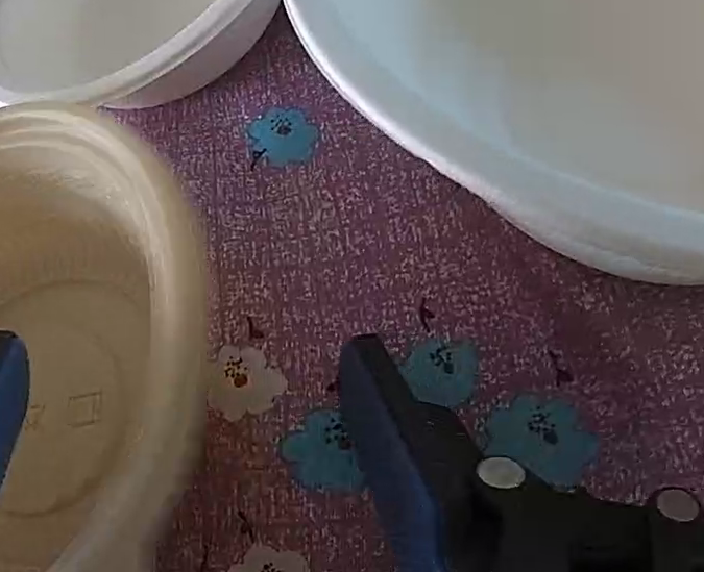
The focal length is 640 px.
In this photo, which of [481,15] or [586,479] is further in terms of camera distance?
[481,15]

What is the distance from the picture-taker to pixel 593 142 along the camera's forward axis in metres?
0.14

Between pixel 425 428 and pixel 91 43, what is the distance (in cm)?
18.7

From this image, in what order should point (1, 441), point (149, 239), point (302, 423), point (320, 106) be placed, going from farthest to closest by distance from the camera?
1. point (320, 106)
2. point (302, 423)
3. point (149, 239)
4. point (1, 441)

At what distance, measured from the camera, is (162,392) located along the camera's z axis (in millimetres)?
100

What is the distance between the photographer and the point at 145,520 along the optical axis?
9.6 centimetres

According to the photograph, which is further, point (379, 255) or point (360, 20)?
point (379, 255)

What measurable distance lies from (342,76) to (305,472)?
0.277ft

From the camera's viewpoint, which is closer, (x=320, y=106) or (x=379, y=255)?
(x=379, y=255)

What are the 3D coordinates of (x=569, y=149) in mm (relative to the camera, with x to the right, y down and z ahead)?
(52, -29, 141)

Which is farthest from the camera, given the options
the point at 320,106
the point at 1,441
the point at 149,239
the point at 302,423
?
the point at 320,106

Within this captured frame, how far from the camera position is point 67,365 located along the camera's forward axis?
0.531 ft

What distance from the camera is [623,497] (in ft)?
0.37

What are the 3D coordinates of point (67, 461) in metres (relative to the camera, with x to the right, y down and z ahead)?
(-0.070, 0.048, 0.150)

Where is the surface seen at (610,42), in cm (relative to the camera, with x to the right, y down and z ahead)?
(6.9, -5.7, 14.6)

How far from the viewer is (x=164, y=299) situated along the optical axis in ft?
0.35

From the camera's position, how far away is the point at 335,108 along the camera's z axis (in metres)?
0.17

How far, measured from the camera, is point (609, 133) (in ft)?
0.46

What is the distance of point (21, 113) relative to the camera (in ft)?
0.46

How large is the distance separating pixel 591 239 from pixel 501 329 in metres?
0.06

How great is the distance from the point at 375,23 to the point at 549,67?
0.06m

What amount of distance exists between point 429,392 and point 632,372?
43 millimetres

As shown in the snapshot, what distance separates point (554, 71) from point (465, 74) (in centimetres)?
2.4
